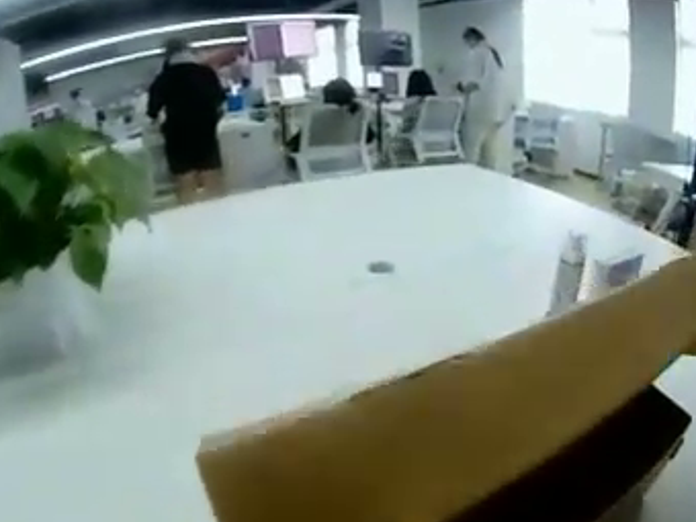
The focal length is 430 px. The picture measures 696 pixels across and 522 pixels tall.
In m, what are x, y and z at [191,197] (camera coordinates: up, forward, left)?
(0.453, 2.748, 1.026)

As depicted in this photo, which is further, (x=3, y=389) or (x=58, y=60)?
(x=58, y=60)

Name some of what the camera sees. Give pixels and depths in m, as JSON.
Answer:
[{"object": "white table", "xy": [54, 475], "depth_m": 0.281}]

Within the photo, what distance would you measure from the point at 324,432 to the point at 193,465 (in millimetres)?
271

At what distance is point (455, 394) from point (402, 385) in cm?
1.6

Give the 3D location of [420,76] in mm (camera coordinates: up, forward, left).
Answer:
(1526, 3296, -600)

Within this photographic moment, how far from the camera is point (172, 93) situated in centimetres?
246.2

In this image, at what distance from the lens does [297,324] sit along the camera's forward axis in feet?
1.652

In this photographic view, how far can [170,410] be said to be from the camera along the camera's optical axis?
14.49 inches

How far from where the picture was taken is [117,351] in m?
0.461

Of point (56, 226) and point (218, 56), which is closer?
point (56, 226)

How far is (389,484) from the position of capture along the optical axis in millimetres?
95

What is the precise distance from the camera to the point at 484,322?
19.63 inches

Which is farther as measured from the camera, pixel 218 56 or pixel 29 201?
pixel 218 56

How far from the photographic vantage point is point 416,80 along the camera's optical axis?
3311 mm

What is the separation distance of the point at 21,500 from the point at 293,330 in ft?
1.131

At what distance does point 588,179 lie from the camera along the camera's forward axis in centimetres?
466.6

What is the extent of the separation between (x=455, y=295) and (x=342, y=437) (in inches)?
19.11
